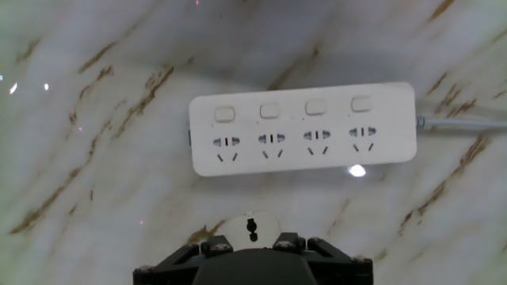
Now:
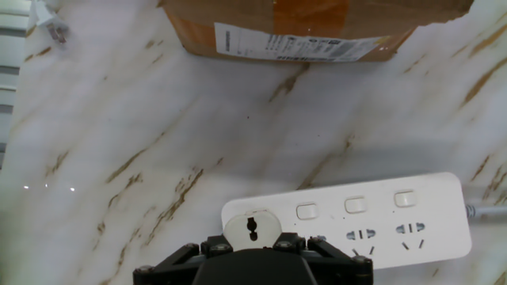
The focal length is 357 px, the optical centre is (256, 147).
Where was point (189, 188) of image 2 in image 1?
[159, 84]
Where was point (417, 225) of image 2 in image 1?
[369, 129]
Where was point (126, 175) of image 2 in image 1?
[97, 67]
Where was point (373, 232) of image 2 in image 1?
[328, 133]
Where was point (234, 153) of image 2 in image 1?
[204, 54]
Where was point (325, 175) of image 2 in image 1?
[291, 81]
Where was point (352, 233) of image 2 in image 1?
[309, 133]
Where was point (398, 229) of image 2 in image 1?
[351, 132]
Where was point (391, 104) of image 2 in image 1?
[362, 15]
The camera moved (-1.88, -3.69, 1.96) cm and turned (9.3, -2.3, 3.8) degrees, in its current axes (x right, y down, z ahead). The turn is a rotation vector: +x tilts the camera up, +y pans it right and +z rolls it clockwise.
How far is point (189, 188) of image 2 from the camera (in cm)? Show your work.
Match in image 1: (159, 84)
Lens distortion: small
Corrected for the turn = (159, 84) rotated by (-9.3, 2.3, -3.8) degrees = (174, 149)
Shift in y = 149 - 188 = -39 px
Pixels from centre = 149 - 147 = 2 px
Depth = (focal length * move down - pixels from centre * move ahead) / shift = (357 * (-3.69) - 2 * 1.96) / (-39) = (-1317.33 - 3.92) / (-39) = -1321.25 / (-39) = 33.9 cm
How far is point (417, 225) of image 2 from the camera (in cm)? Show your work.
Match in image 1: (369, 129)
Lens distortion: small
Corrected for the turn = (369, 129) rotated by (-9.3, 2.3, -3.8) degrees = (386, 179)
Shift in y = 179 - 225 = -46 px
Pixels from centre = 179 - 147 = 32 px
Depth = (focal length * move down - pixels from centre * move ahead) / shift = (357 * (-3.69) - 32 * 1.96) / (-46) = (-1317.33 - 62.72) / (-46) = -1380.05 / (-46) = 30.0 cm
